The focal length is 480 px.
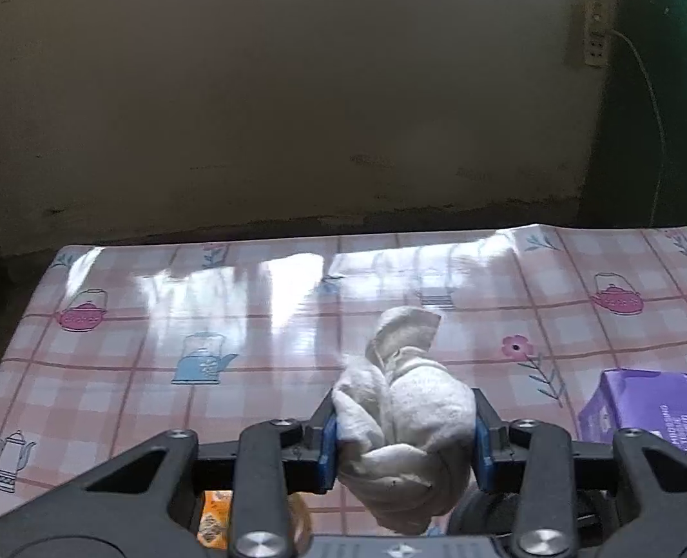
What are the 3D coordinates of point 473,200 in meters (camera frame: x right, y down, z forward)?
(0.338, -0.210, 1.221)

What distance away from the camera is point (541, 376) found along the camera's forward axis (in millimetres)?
394

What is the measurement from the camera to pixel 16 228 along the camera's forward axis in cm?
110.0

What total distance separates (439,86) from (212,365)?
850 millimetres

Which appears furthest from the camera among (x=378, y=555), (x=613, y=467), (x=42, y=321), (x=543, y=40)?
(x=543, y=40)

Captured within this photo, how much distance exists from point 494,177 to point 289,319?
896mm

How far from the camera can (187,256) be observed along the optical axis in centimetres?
54.5

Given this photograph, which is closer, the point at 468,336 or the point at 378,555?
the point at 378,555

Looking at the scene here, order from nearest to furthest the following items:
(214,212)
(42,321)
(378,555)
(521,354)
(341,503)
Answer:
1. (378,555)
2. (341,503)
3. (521,354)
4. (42,321)
5. (214,212)

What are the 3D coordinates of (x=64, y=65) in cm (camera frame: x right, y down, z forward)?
(-64.2, -47.4, 87.1)

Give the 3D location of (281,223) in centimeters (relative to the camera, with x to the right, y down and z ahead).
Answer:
(-15.8, -13.8, 120.0)

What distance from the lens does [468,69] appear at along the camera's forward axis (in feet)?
3.253

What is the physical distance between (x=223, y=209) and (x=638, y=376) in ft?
3.381

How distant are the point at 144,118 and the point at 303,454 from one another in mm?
1071

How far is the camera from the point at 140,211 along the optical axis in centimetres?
113.3

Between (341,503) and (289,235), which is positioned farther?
(289,235)

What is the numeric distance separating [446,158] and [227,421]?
3.049 feet

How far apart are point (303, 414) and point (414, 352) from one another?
0.260 meters

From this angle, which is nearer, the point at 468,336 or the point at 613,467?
the point at 613,467

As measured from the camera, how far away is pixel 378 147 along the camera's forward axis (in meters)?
1.099

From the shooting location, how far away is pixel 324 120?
1046 millimetres

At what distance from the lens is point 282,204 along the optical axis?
1172mm

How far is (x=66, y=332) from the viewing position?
0.455 meters
